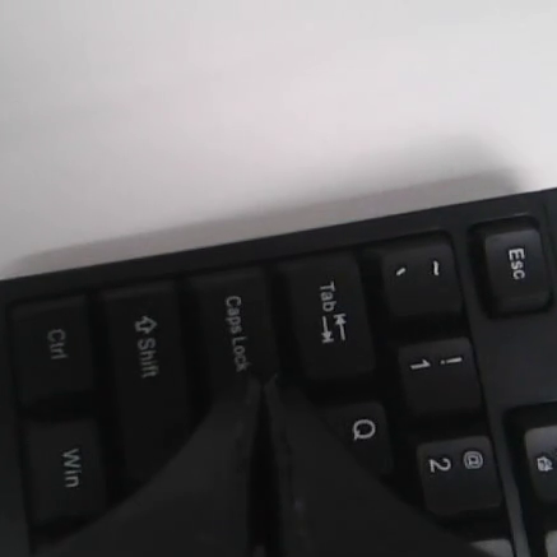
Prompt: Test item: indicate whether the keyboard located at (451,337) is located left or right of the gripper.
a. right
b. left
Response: a

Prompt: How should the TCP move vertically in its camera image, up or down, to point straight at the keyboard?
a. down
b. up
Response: b

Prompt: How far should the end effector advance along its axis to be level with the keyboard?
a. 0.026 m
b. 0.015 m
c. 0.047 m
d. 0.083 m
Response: b

